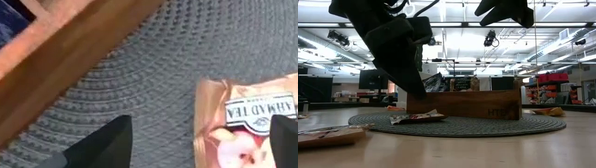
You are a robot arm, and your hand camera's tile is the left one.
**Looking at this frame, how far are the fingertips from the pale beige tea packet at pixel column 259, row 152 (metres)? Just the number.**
0.040

